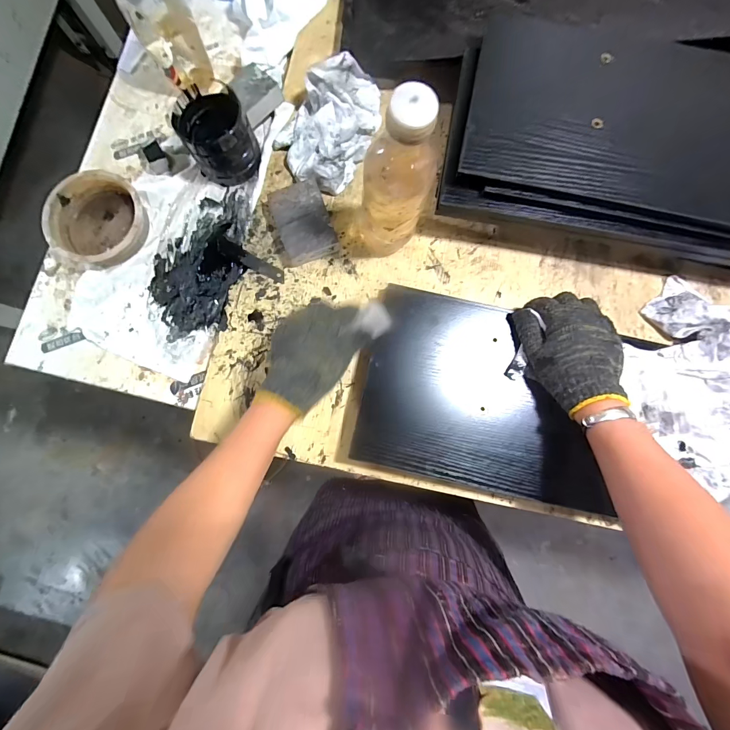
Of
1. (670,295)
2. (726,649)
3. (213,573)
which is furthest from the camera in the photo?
(670,295)

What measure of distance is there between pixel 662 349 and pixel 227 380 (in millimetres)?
550

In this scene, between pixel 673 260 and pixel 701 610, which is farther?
pixel 673 260

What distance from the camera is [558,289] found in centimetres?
45.9

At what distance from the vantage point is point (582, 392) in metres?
0.352

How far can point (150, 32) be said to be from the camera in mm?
429

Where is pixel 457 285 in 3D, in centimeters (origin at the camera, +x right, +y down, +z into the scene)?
(12.7, -10.9, 46.3)

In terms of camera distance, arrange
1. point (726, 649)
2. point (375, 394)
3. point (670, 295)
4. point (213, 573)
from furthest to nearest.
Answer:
1. point (670, 295)
2. point (375, 394)
3. point (213, 573)
4. point (726, 649)

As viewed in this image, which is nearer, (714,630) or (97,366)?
(714,630)

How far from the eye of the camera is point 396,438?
41.1 cm

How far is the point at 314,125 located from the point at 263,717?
1.864ft

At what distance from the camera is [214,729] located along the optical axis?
15.7cm

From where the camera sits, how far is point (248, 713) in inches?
6.50

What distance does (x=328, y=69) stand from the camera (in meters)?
0.454

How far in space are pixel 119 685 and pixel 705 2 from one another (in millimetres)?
863

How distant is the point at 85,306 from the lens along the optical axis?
1.535 ft

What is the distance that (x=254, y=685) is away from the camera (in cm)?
17.7

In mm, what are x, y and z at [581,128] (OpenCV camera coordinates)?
(252, -275, 394)

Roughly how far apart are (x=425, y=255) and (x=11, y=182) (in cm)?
185.6

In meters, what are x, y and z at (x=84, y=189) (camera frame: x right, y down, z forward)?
(-0.397, -0.248, 0.478)

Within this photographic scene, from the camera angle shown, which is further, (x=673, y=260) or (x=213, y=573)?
(x=673, y=260)

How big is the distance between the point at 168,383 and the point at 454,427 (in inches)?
15.16

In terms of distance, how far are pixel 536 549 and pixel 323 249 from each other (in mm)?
1385
